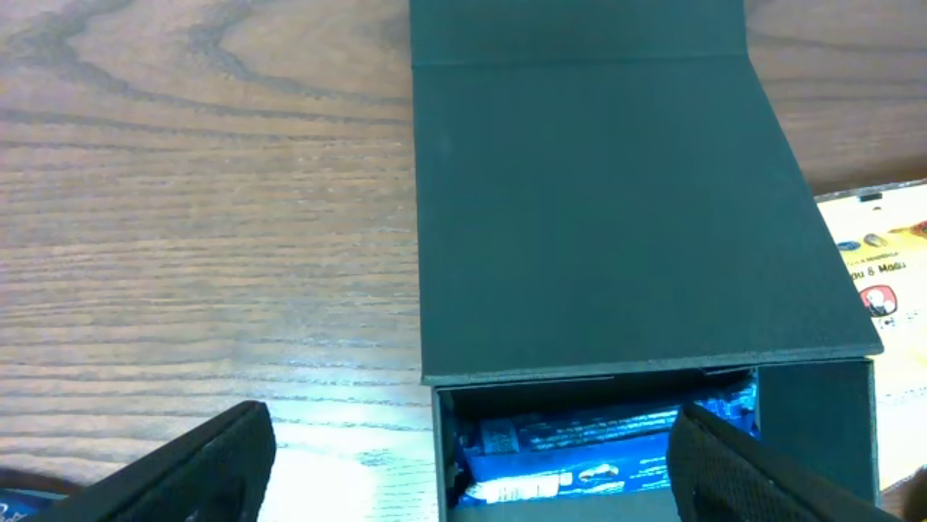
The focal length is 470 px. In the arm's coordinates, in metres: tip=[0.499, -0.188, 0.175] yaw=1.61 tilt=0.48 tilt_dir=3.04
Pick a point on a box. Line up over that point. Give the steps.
Box: at (606, 160)
Going straight down, the gripper lands at: (447, 348)
Gap right in the image ≈ 0.082 m
Gap up in the image ≈ 0.090 m
Image right, in the arm's axes = (cos(yaw), sin(yaw)) = (cos(1.61), sin(1.61)) = (-0.039, 0.999)
Image up, in the arm's axes = (-sin(yaw), cos(yaw)) = (-0.999, -0.039)
Move = gap right × image right + gap up × image up = 0.082 × (-0.039, 0.999) + 0.090 × (-0.999, -0.039) = (-0.093, 0.078) m
Target = tip + move = (0.499, -0.188) + (-0.093, 0.078) = (0.406, -0.110) m
Distance to move = √((-0.093)² + 0.078²) = 0.121 m
Lined up to begin with (within 0.02 m)? 0.121 ≥ 0.02, so no
